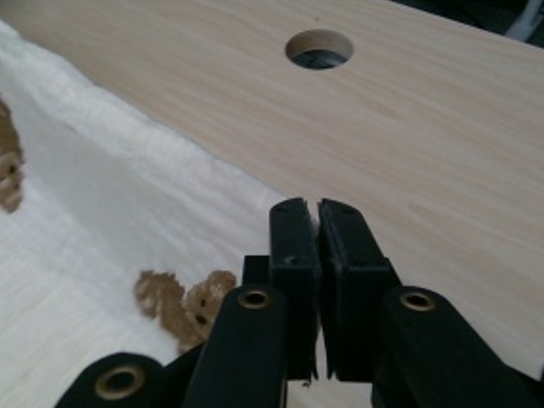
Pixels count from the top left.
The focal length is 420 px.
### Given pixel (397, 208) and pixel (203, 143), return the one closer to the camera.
Closer: pixel (397, 208)

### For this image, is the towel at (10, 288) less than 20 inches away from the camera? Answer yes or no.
yes

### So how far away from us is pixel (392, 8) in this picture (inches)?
The camera is 13 inches from pixel (392, 8).

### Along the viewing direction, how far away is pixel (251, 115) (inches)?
About 10 inches from the camera.

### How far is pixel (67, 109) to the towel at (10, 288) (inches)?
Roughly 4 inches in a straight line.

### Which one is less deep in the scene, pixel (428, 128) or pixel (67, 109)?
Pixel (67, 109) is the nearer one.

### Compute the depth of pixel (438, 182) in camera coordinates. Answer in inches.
Roughly 9 inches from the viewpoint.

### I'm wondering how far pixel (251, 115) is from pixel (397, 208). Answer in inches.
roughly 4 inches

